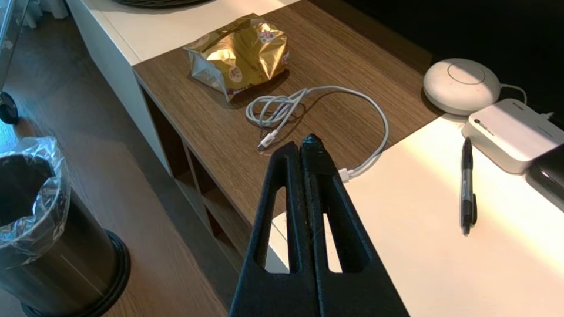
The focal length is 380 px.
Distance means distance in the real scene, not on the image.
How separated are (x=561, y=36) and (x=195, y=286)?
2.479ft

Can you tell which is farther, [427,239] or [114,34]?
[114,34]

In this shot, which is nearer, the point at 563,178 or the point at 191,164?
the point at 563,178

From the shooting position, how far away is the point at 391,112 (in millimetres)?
543

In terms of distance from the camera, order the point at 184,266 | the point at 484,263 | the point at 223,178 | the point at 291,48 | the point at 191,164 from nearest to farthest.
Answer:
the point at 484,263
the point at 223,178
the point at 191,164
the point at 291,48
the point at 184,266

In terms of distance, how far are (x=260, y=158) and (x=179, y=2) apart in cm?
40.8

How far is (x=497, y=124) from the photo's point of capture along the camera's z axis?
1.629ft

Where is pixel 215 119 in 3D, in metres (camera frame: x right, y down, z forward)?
(-0.096, -0.055, 0.536)

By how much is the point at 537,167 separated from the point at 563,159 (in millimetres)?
34

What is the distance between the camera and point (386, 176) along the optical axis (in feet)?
1.55

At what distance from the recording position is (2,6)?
1397mm

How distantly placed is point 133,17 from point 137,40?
0.08 m

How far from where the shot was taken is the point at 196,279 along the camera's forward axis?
80.1 centimetres

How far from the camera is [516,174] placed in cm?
47.3

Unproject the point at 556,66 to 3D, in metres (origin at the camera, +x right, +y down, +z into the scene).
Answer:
(0.371, -0.124, 0.523)

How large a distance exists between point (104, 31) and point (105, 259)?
0.45 metres

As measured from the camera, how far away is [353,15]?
2.333 ft

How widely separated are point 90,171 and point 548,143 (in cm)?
100.1

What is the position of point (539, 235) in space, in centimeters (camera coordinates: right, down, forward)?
(28.2, 8.5, 41.9)

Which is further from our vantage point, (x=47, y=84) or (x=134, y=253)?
(x=47, y=84)

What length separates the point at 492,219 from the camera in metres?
0.43

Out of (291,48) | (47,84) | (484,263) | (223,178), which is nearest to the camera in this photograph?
(484,263)

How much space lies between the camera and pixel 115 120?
1126 mm
